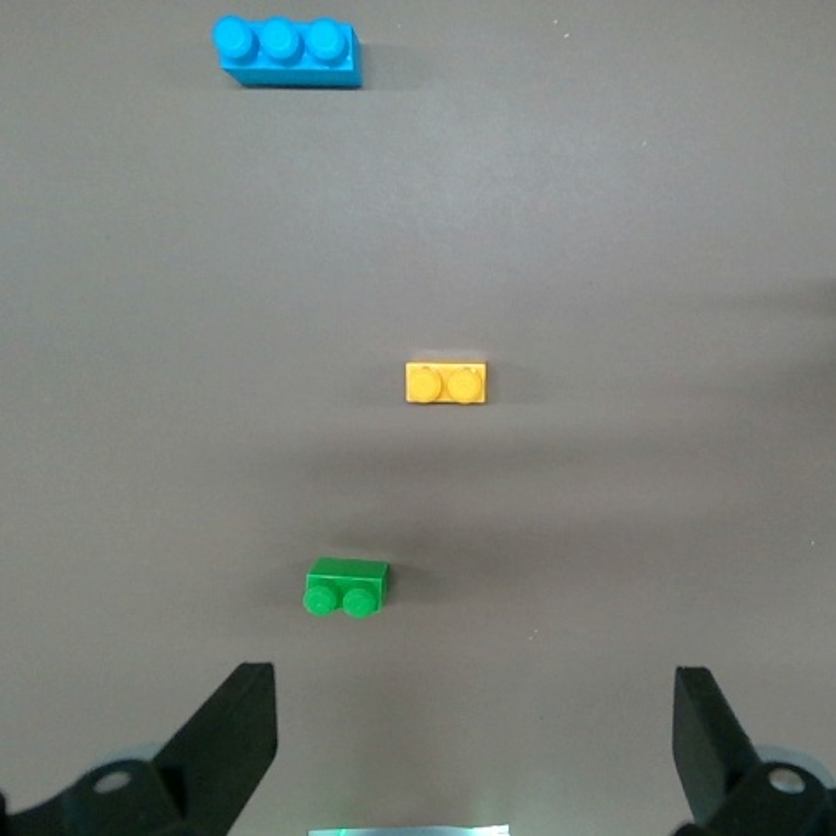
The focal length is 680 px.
Q1. Left or right: where is the green brick at <338, 584> relative to the jaws?
[1] left
[2] right
A1. [1] left

Q2. can u tell if the yellow block at <432, 382> is left or right of gripper
[1] right
[2] left
A2. [2] left

Q3. how far is the yellow block at <432, 382> in front of gripper along the direction its pointing
[1] 11 cm
[2] 37 cm
[3] 20 cm
[4] 6 cm
A3. [2] 37 cm

Q4. Before grasping, in my camera's picture, do I need to go up or down to point straight at the yellow block at <432, 382>?
[1] down
[2] up
A4. [2] up

